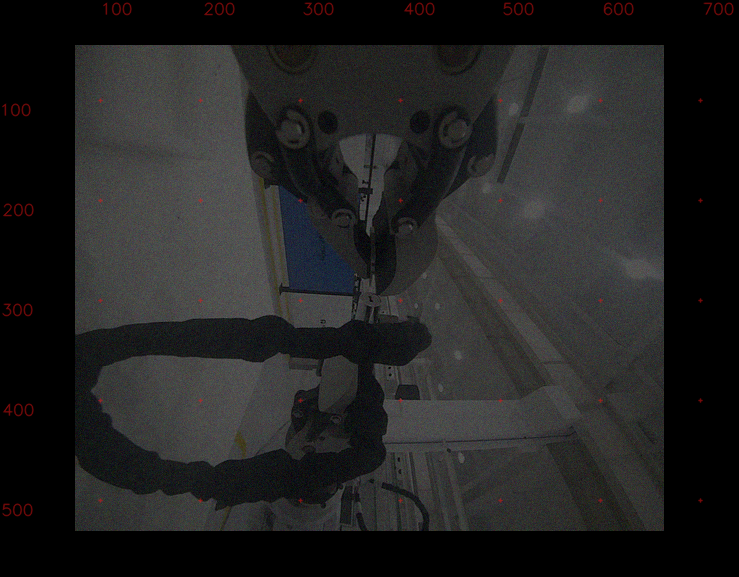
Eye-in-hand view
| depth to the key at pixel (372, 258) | 0.12 m |
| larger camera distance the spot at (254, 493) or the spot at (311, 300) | The spot at (311, 300) |
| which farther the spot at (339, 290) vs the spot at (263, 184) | The spot at (339, 290) |
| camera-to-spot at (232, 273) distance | 0.46 m |
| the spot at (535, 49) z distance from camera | 3.58 m |
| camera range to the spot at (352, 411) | 0.15 m |
